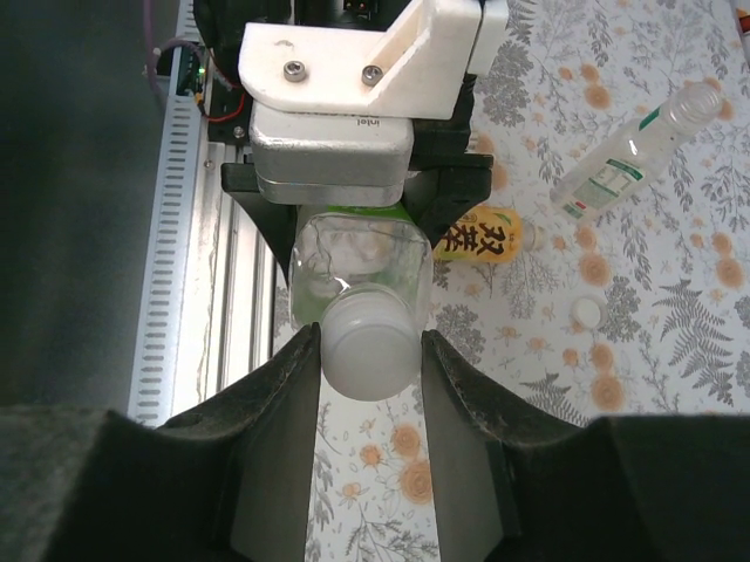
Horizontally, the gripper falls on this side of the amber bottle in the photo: left
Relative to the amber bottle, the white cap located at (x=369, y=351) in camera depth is closer.
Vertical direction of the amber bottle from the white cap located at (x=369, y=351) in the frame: up
